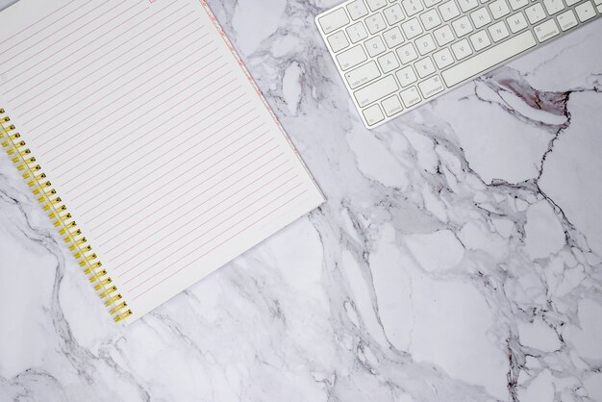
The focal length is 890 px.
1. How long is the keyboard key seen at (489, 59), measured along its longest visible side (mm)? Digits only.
91
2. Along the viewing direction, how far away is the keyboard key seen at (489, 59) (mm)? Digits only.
812
